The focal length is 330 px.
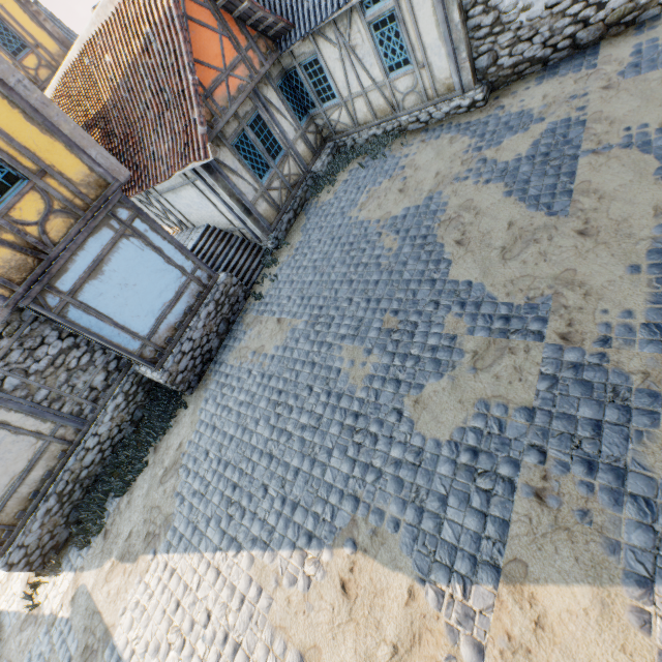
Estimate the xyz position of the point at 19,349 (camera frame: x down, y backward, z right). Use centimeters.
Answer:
(41, -741, -698)

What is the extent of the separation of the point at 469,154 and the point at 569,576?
825 cm

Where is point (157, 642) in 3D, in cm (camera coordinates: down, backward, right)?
(522, -554, -290)

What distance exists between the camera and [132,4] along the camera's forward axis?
284 inches

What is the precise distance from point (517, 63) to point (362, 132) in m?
4.46

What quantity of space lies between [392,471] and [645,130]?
7.34 metres

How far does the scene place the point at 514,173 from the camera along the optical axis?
6918 mm

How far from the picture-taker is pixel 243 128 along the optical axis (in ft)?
30.4

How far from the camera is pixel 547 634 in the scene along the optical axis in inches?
132

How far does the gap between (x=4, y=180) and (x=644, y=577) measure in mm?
10675

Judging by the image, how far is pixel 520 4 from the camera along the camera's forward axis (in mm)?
7387

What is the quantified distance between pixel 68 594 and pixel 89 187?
8.79 m

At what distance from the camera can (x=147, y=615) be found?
5.92 meters

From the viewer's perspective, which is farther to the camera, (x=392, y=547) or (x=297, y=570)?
(x=297, y=570)

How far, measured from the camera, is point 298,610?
15.4 ft

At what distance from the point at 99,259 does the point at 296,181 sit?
6.38 m

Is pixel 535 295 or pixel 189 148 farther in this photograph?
pixel 189 148

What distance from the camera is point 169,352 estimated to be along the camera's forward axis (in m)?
8.38

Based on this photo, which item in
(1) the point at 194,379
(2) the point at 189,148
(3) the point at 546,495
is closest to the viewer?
(3) the point at 546,495

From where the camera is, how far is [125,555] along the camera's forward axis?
695 centimetres

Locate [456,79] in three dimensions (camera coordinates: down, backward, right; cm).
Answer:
(-650, -854, 324)

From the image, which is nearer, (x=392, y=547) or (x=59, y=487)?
(x=392, y=547)

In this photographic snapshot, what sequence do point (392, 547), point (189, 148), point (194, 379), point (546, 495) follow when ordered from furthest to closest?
point (194, 379)
point (189, 148)
point (392, 547)
point (546, 495)
